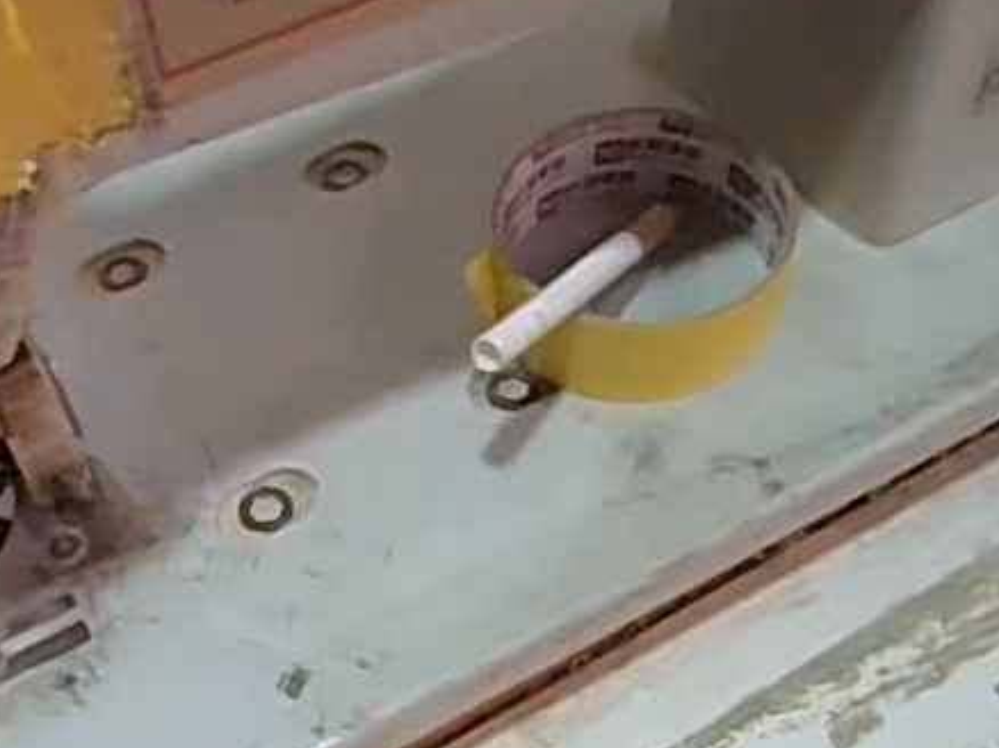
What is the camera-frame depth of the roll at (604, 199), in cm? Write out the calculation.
Opposite edges: (474, 259), (790, 257)
Physical size across the line of sight ≈ 8.7 cm
Apparent size = √((790 - 474)² + (259 - 257)²) = 316 px
Focal length ≈ 1330 px
Depth = focal length × physical size / apparent size = 1330 × 8.7 / 316 = 36.6 cm
